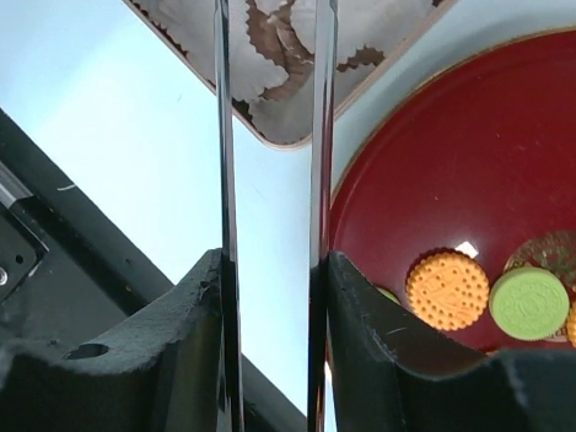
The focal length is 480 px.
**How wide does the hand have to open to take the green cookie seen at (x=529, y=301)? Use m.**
Around 0.044 meters across.

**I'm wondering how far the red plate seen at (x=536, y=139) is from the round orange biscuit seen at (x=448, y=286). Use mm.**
Close to 100 millimeters.

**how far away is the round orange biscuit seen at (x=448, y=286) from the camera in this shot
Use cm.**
About 29.0 centimeters from the camera.

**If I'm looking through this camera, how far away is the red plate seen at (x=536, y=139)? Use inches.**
Looks like 10.9 inches.

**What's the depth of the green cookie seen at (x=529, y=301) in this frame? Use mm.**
I'd say 286 millimeters.

